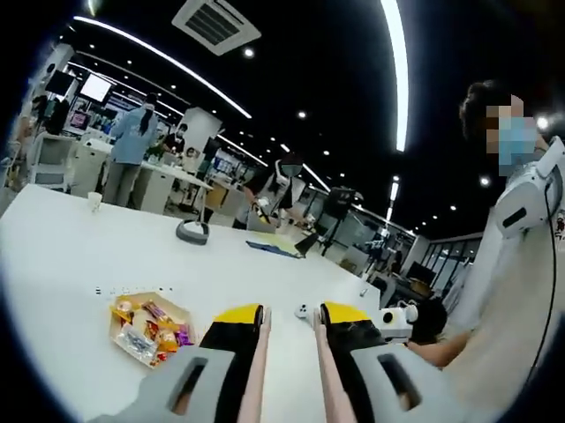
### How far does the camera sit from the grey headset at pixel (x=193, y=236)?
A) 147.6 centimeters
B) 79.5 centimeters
B)

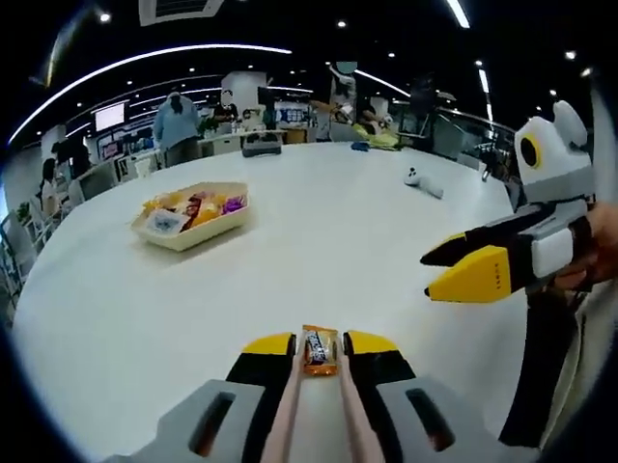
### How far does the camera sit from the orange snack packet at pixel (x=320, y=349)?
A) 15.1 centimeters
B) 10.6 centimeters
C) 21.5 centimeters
B)

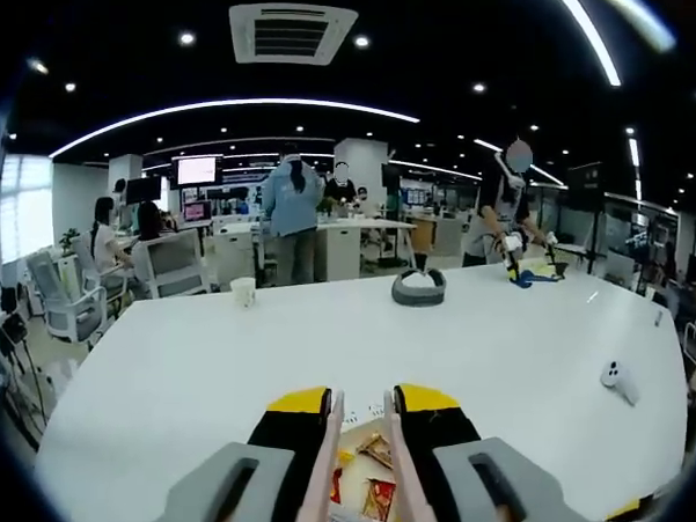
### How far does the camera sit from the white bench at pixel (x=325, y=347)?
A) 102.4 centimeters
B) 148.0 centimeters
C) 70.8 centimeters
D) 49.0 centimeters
D)

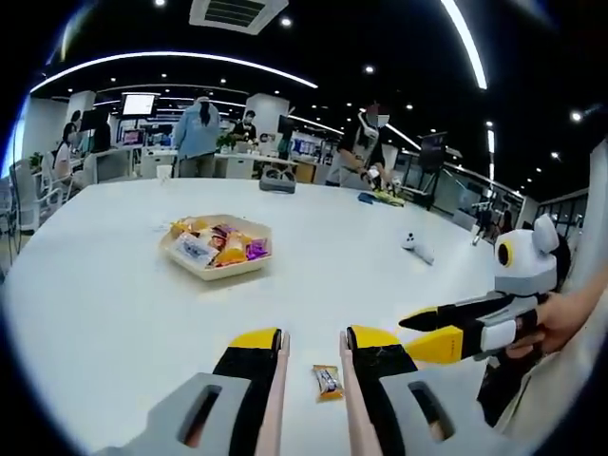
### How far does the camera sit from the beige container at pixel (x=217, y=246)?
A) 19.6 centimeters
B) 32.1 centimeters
B)

